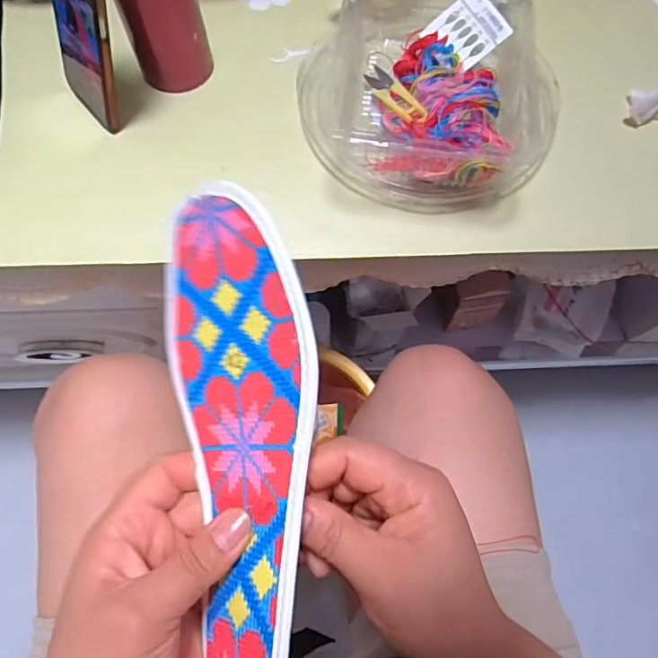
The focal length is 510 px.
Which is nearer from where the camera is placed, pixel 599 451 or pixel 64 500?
pixel 64 500

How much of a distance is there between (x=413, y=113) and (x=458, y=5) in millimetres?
122

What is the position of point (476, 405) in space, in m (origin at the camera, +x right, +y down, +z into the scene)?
(0.134, 0.069, 0.459)

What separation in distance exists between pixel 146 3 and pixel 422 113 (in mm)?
244

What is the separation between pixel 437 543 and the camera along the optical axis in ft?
0.716

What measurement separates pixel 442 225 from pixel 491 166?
7.0 centimetres

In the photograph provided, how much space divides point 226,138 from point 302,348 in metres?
0.332

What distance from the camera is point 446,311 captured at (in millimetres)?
794

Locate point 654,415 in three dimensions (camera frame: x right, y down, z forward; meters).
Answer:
(0.633, 0.168, 0.969)

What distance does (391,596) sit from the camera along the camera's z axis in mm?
210

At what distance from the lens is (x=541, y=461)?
3.777 ft

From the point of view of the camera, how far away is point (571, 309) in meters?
0.750

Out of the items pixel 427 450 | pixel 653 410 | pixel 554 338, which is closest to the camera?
pixel 427 450

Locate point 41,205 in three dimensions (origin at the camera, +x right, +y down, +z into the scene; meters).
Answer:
(-0.246, -0.106, 0.454)

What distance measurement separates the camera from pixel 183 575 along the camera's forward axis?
213 millimetres

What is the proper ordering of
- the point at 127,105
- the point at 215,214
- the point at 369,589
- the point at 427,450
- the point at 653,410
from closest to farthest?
the point at 369,589
the point at 215,214
the point at 427,450
the point at 127,105
the point at 653,410

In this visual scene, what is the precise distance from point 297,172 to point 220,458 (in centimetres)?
29.3

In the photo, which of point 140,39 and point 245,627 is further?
point 140,39

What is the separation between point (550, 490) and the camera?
113.9 centimetres

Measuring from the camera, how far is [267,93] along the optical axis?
0.496m

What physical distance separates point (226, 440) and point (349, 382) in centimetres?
38.8

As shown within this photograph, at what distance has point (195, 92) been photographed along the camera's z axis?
1.649ft
